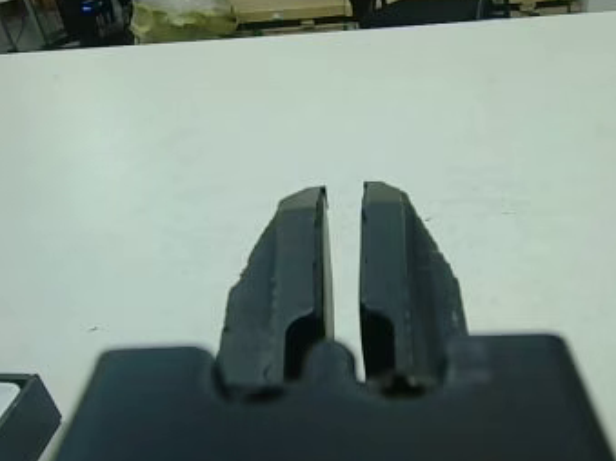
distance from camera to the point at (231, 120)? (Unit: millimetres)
413 millimetres

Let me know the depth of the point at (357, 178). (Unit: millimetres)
309 millimetres

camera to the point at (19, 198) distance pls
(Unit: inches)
13.5 inches

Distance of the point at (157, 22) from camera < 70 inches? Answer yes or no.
no

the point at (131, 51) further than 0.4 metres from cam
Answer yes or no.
yes

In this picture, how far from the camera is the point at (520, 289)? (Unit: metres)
0.212 metres

